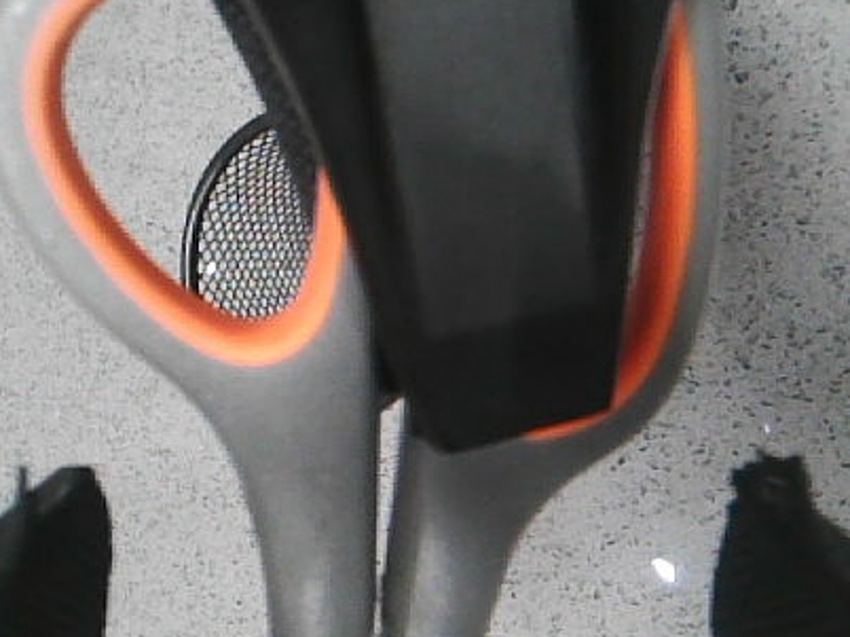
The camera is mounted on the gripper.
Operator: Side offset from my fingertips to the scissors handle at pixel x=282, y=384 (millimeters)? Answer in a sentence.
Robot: Seen from the wrist camera, the scissors handle at pixel x=282, y=384 is offset from the fingertips by 14 mm left.
